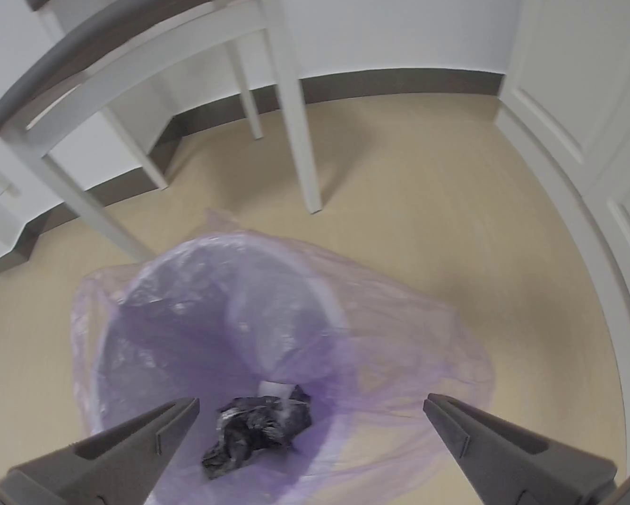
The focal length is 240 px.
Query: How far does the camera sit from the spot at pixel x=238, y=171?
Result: Depth: 0.642 metres.
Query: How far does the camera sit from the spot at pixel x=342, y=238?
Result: Depth: 0.477 metres.
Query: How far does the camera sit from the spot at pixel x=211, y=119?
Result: Depth: 0.788 metres.
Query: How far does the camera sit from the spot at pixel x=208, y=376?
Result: Depth: 0.239 metres.
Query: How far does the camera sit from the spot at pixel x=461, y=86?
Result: Depth: 0.715 metres.
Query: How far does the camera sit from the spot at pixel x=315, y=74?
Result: Depth: 0.706 metres.
